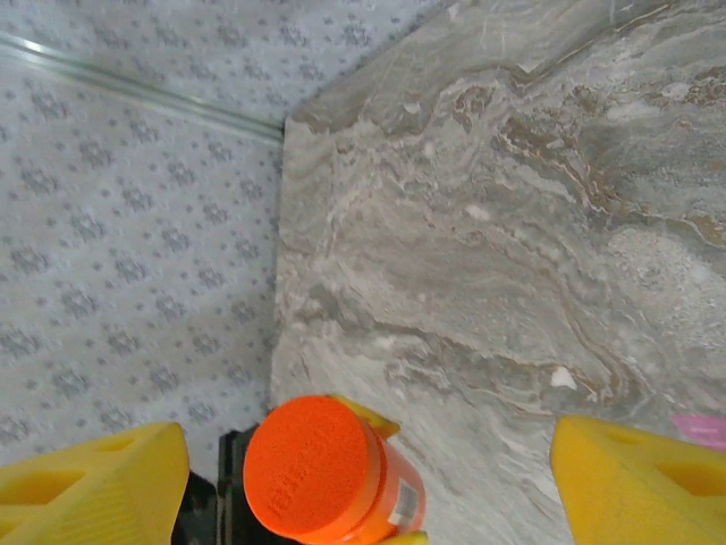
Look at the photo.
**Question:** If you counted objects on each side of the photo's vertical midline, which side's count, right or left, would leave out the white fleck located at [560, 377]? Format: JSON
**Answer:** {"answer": "left"}

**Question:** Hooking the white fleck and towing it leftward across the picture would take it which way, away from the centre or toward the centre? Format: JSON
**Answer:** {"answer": "toward the centre"}

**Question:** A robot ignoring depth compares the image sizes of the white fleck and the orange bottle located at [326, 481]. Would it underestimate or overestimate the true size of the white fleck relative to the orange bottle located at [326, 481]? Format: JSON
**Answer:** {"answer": "underestimate"}

